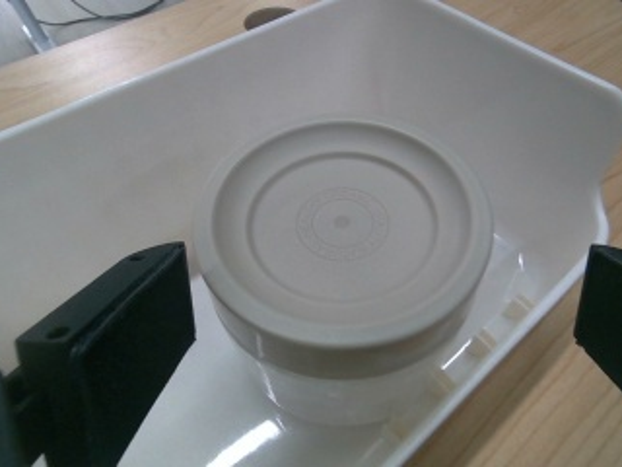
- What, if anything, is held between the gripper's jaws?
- The gripper doesn't appear to be holding anything; its jaws are open on either side of the view.
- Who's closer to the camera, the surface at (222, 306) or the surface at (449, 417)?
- the surface at (222, 306)
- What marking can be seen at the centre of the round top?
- Faint concentric circles with tiny lettering
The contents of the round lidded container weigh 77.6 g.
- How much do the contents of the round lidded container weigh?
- 77.6 g
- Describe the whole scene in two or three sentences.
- A round container with a beige top and a translucent lower part sits inside a white plastic bin on a light wood-grain surface. Dark gripper jaws come in from the left and right edges. A cable and a bit of floor are visible at the top left.
